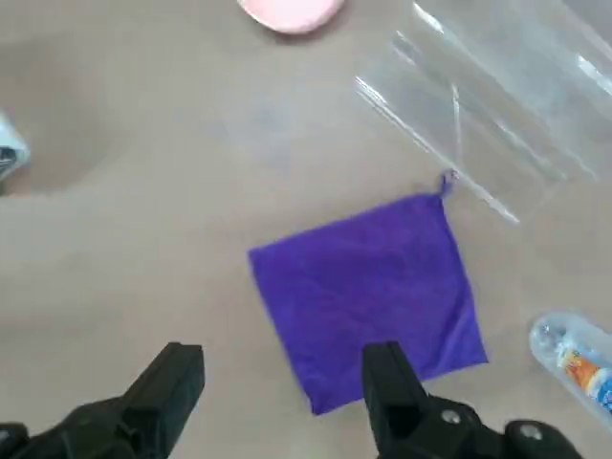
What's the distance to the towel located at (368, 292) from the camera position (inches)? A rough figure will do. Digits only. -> 21
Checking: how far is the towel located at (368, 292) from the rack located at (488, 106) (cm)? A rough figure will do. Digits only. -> 30
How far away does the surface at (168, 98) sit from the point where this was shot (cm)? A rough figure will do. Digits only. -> 50
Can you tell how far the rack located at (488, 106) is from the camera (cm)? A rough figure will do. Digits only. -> 48
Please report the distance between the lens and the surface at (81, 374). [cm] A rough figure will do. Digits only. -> 60
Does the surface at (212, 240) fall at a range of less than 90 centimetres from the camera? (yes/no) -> Yes.
